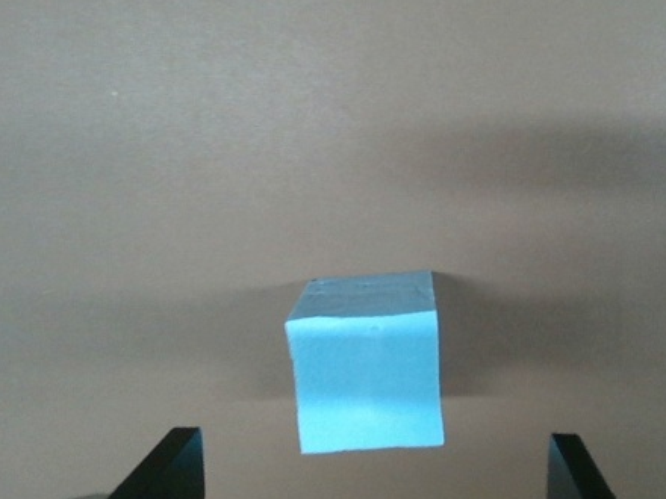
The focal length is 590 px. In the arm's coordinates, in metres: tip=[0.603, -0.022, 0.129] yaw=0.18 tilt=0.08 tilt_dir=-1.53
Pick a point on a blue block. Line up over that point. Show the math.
Blue block: pixel (364, 333)
Where the gripper would land: (389, 370)
Error right in the picture: about -0.010 m
Error up in the picture: about 0.016 m
Picture right, in the arm's axes = (cos(yaw), sin(yaw)) = (cos(0.18), sin(0.18)) = (0.984, 0.179)
Picture up, in the arm's axes = (-sin(yaw), cos(yaw)) = (-0.179, 0.984)
Move = error right * picture right + error up * picture up = -0.010 * (0.984, 0.179) + 0.016 * (-0.179, 0.984) = (-0.013, 0.014) m
Target = tip + move = (0.603, -0.022) + (-0.013, 0.014) = (0.590, -0.008) m
Length of the move = sqrt((-0.013)^2 + 0.014^2) = 0.019 m
Lined up before the move (within 0.02 m)? 0.019 < 0.02, so yes
